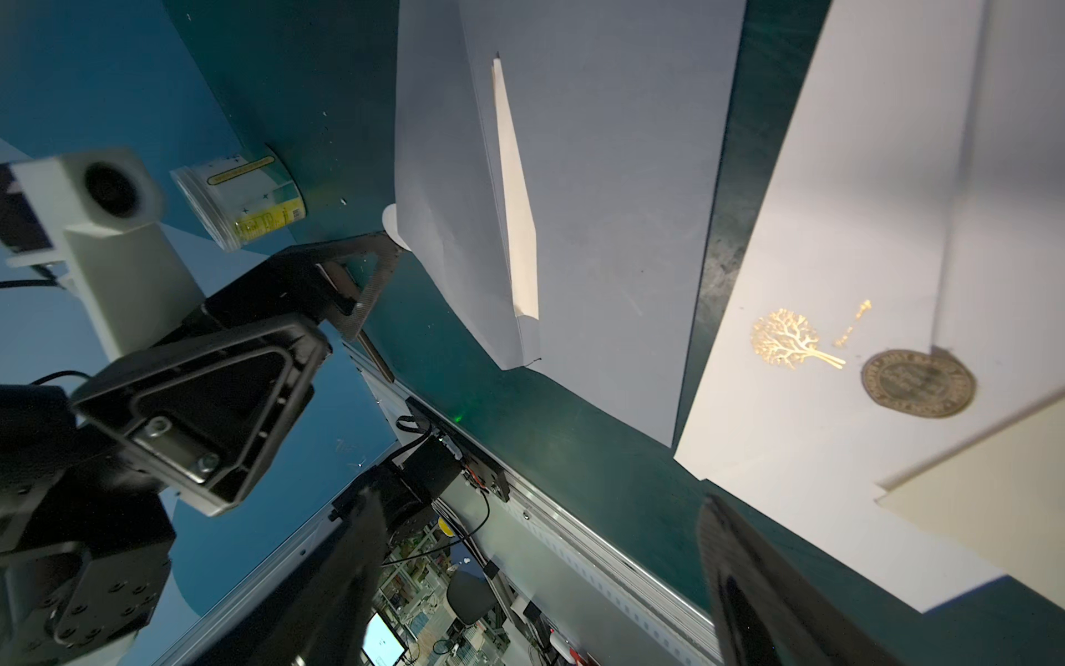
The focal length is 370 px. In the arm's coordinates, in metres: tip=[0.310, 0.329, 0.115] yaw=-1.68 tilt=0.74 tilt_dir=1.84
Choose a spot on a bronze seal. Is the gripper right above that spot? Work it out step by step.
Bronze seal: pixel (918, 384)
Where the gripper would land: (698, 307)
Offset right in the image ≈ 0.069 m
Offset up in the image ≈ 0.008 m (measured in the arm's xy plane; from this camera angle, the point appears below the landing spot)
Image right, in the arm's axes = (cos(yaw), sin(yaw)) = (cos(-1.68), sin(-1.68)) = (-0.109, -0.994)
Image up, in the arm's axes = (-sin(yaw), cos(yaw)) = (0.994, -0.109)
Move = offset right · image right + offset up · image up = 0.069 · (-0.109, -0.994) + 0.008 · (0.994, -0.109) = (0.000, -0.069) m
New position = tip + move = (0.310, 0.329) + (0.000, -0.069) = (0.310, 0.260) m
Length of the move = √(0.000² + (-0.069)²) = 0.069 m
Lined up (within 0.02 m)? 0.069 ≥ 0.02, so no
